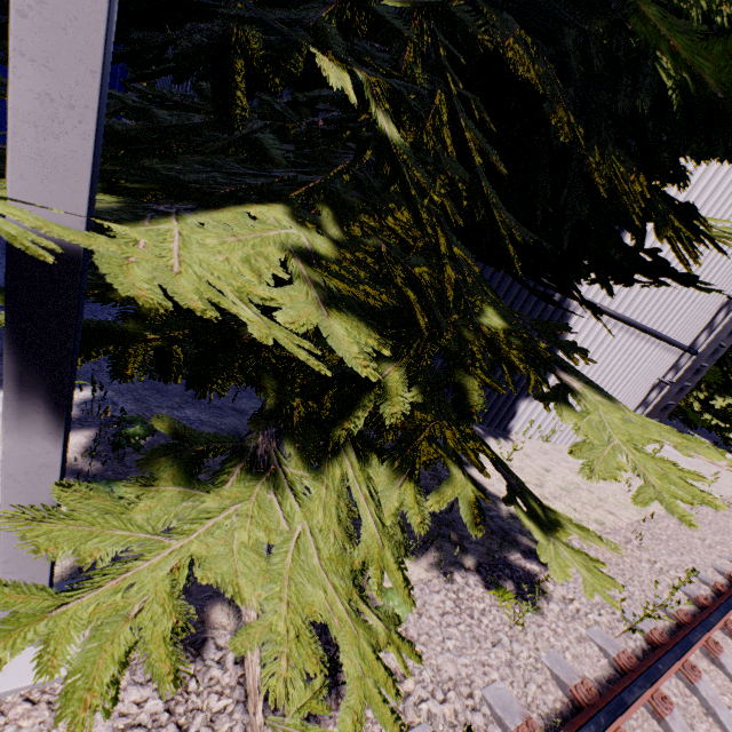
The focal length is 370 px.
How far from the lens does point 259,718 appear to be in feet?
3.80

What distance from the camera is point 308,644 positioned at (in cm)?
142

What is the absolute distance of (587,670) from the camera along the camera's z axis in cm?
312

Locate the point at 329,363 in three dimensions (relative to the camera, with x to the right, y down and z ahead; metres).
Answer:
(-0.26, -0.02, 2.62)

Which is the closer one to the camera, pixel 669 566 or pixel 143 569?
pixel 143 569

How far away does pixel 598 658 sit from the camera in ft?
10.8

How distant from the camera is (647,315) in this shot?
6.57 metres

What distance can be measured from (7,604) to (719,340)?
10207 mm

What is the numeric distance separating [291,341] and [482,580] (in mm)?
3673

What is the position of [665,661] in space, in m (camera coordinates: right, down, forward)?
(2.63, 2.60, 3.21)

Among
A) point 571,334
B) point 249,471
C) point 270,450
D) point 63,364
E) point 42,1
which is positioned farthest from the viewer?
point 571,334

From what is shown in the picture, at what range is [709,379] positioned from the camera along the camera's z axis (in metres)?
12.3

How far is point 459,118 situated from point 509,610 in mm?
4241

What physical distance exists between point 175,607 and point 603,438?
2320 millimetres

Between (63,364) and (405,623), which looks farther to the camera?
(405,623)

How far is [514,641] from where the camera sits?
3113mm

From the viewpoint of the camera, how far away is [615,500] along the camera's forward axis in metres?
6.61

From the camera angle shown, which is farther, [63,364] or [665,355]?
[665,355]

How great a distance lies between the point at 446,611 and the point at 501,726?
0.81m

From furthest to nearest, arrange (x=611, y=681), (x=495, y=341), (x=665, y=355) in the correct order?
1. (x=665, y=355)
2. (x=611, y=681)
3. (x=495, y=341)

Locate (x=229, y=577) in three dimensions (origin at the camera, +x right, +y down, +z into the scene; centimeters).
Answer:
(-56, 87, 150)

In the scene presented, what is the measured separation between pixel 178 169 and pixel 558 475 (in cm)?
704

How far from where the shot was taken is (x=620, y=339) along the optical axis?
669 cm
